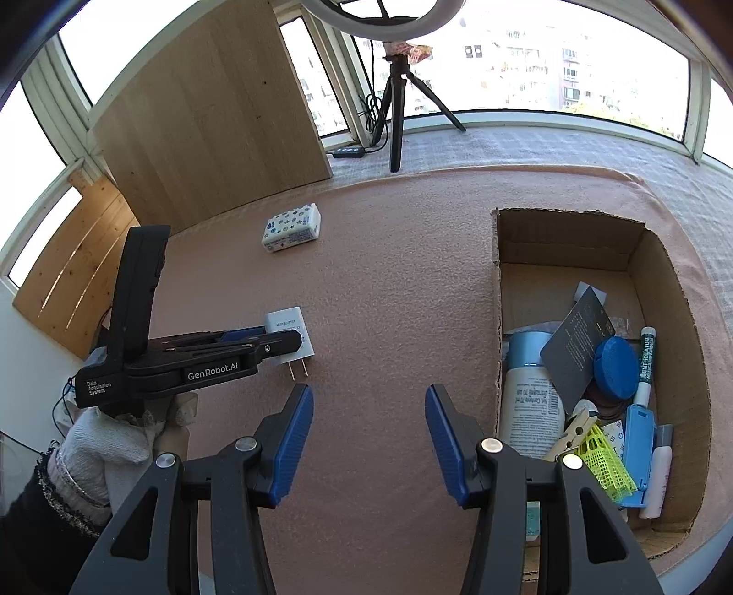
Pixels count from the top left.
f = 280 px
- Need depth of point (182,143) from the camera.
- 39.0cm
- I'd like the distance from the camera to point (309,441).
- 21.7cm
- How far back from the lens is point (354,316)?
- 27.2cm
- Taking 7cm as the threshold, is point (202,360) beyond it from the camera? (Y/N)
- Y
